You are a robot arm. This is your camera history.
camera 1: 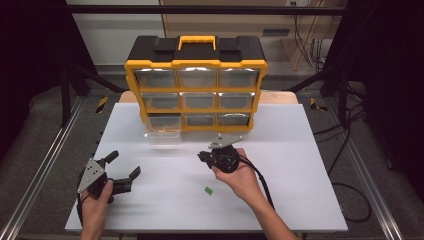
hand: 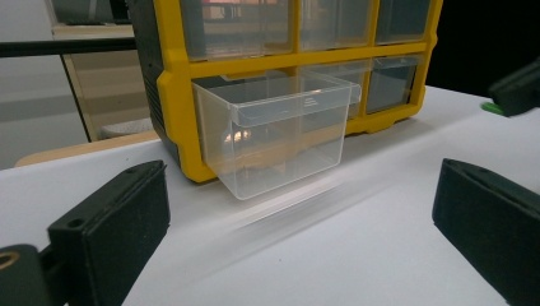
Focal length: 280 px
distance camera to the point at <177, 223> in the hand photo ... 23.5 cm.
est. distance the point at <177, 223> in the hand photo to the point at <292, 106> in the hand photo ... 13.8 cm.
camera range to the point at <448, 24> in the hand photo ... 97.4 cm.
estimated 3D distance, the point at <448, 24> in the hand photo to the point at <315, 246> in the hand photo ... 110.5 cm.
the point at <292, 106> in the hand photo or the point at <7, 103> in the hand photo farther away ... The point at <7, 103> in the hand photo.
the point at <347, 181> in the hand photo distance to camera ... 29.1 cm.
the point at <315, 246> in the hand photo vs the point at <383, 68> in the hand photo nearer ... The point at <315, 246> in the hand photo.
